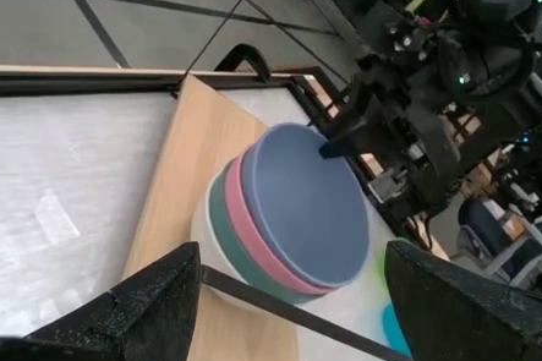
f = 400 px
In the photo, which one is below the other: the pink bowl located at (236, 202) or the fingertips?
the fingertips
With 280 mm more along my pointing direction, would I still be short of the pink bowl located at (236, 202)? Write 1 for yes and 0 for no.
0
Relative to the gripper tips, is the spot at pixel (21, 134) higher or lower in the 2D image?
higher
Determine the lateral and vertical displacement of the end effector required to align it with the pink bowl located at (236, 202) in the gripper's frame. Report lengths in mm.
left by 28 mm, down by 60 mm
